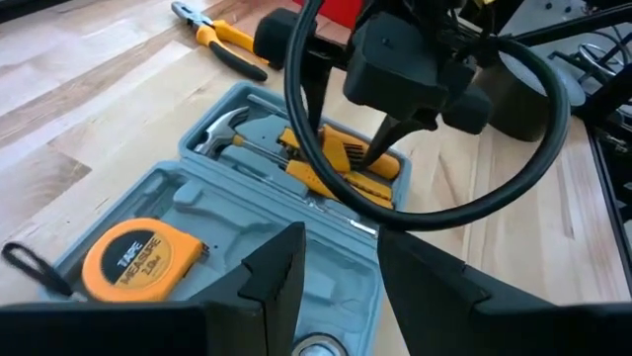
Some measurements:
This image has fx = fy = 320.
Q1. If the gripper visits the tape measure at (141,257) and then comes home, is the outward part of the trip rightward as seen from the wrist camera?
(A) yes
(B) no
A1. B

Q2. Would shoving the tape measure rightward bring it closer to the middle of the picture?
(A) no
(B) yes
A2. B

